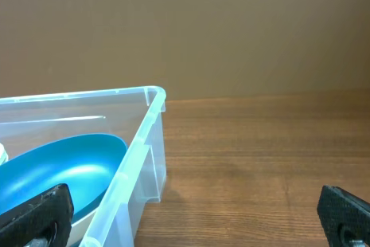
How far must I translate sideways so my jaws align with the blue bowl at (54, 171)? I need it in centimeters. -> left 21.5
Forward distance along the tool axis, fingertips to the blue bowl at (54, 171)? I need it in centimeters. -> 22.2
